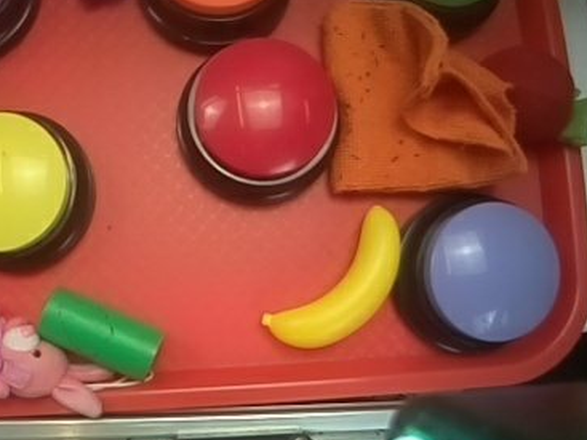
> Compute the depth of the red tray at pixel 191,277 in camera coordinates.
Its depth is about 27.6 cm.
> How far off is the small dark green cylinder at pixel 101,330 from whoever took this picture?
Looks like 23.8 cm.
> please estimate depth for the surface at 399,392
27.7 cm from the camera.
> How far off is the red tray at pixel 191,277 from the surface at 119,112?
Roughly 9.8 cm in a straight line.
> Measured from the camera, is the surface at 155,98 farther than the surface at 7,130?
yes
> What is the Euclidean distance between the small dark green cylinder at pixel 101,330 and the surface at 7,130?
It's about 10.6 cm.
